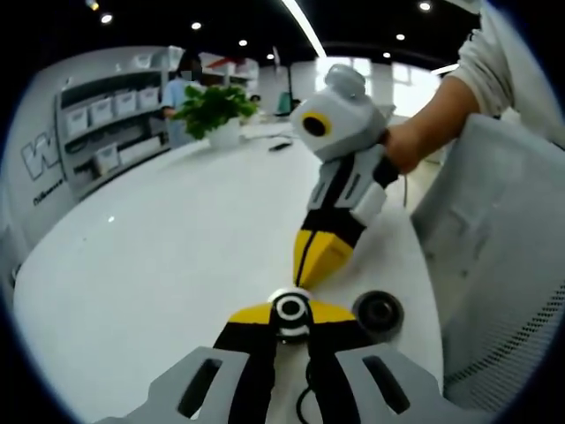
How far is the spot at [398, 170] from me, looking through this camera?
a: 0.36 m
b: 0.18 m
b
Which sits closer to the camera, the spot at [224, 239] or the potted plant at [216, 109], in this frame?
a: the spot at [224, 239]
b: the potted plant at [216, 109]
a
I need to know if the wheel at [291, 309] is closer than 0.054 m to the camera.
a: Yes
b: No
b
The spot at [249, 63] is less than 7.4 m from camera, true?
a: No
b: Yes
b
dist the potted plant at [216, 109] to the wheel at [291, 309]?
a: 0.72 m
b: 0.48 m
a
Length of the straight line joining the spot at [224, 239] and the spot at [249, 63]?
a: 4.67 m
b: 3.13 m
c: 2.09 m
a
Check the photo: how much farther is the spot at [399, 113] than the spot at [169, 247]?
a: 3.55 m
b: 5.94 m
a
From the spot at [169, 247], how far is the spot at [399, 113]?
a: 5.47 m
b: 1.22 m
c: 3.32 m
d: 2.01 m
a
